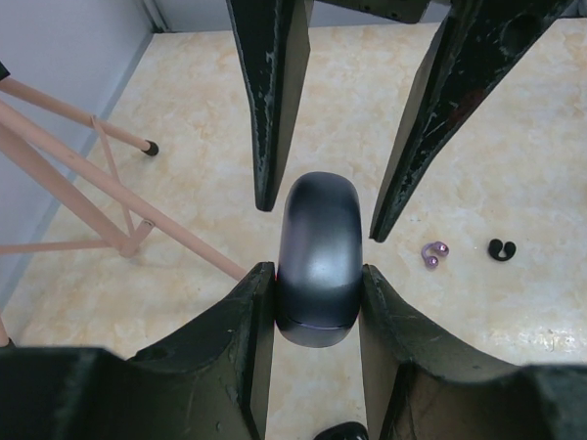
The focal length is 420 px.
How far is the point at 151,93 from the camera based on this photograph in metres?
0.69

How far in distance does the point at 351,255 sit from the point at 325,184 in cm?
2.6

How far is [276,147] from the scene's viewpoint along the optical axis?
0.13m

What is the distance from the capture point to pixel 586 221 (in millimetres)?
432

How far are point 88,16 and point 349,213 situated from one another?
709 millimetres

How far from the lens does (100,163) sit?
631 millimetres

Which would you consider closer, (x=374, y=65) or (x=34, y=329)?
(x=34, y=329)

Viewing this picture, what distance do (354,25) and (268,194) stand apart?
62.8cm

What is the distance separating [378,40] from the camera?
25.59 inches

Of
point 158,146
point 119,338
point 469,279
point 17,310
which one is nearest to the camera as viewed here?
point 469,279

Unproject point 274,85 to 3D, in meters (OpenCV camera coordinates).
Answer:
(-0.005, -0.037, 0.116)

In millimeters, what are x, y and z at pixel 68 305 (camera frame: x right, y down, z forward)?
(-266, 102, 512)

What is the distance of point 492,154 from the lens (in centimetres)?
50.0

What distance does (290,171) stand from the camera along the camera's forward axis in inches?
21.67

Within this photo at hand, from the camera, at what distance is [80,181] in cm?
62.0

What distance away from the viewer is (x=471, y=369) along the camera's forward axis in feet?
0.21

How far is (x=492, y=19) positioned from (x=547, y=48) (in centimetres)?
60.7

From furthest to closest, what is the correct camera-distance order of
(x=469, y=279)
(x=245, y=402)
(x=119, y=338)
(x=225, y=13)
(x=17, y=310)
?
(x=225, y=13), (x=17, y=310), (x=119, y=338), (x=469, y=279), (x=245, y=402)

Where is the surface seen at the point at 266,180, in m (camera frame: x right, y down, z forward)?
(-0.008, -0.013, 0.137)

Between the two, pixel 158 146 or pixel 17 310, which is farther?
pixel 158 146

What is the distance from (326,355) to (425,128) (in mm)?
344

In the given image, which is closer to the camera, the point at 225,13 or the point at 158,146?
the point at 158,146

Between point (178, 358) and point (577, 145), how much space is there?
1.825 ft
